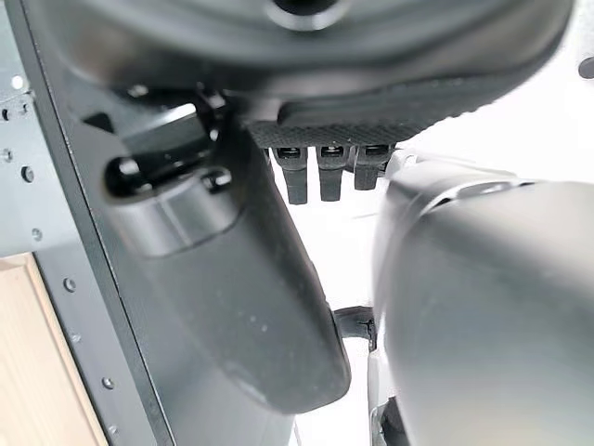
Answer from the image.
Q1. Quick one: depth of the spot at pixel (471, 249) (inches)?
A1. 3.0 inches.

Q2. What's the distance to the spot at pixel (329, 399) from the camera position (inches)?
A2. 3.3 inches.

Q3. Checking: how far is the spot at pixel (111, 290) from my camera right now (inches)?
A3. 9.6 inches.

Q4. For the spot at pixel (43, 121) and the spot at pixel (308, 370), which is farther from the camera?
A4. The spot at pixel (43, 121).

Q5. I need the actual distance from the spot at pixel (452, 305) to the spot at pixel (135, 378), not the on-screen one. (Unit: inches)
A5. 11.1 inches.

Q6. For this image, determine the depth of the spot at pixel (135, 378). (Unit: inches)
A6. 9.9 inches.

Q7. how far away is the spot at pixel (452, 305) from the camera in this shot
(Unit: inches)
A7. 2.9 inches.

